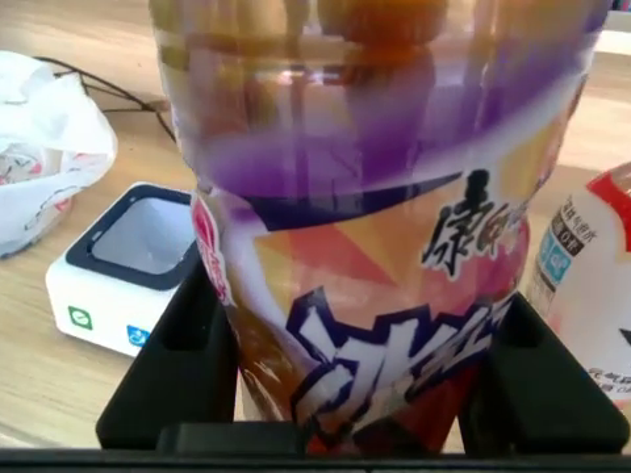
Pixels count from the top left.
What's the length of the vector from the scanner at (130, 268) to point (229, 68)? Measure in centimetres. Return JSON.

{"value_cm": 24.5}

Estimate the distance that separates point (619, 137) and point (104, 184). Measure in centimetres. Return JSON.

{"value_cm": 58.3}

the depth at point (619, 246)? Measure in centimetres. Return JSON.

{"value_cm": 14.9}

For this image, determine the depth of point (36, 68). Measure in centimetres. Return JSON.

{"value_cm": 40.1}

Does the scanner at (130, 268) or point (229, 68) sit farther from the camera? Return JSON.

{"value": "scanner at (130, 268)"}

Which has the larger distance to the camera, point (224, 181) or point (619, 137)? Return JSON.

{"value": "point (619, 137)"}

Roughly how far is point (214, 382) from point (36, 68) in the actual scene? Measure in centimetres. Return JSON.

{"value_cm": 45.2}

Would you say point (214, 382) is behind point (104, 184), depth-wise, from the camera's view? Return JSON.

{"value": false}

